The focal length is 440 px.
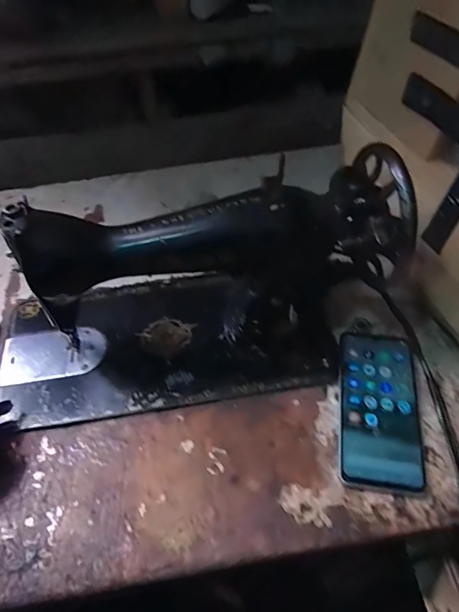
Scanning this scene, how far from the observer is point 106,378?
1.576 ft

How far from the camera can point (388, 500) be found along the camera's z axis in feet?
1.289

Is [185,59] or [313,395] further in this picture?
[185,59]

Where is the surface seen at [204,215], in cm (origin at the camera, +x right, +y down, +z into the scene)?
(-2.2, -8.0, 38.2)

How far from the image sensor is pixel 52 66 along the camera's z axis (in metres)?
0.663

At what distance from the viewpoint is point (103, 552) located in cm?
37.4

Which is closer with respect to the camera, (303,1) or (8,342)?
(8,342)

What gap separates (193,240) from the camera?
0.386m

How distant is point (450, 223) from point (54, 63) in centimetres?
60.9

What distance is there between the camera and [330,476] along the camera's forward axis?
40.7 centimetres

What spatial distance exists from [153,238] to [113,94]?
0.463 meters

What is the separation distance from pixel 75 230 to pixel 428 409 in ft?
1.244

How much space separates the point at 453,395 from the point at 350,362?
0.107 m

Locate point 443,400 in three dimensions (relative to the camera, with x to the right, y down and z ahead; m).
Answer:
(0.218, 0.096, 0.447)

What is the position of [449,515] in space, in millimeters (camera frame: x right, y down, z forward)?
(192, 182, 385)

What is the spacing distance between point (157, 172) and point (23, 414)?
0.434 m

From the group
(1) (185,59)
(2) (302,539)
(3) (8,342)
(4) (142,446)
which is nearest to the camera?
(2) (302,539)

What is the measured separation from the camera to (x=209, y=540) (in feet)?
1.240

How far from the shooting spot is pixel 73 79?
0.680m

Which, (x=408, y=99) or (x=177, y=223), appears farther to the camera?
(x=408, y=99)

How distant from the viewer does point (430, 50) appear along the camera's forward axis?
431 millimetres

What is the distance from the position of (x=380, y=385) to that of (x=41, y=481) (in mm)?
346

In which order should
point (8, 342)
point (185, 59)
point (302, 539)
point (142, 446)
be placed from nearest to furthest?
point (302, 539) < point (142, 446) < point (8, 342) < point (185, 59)
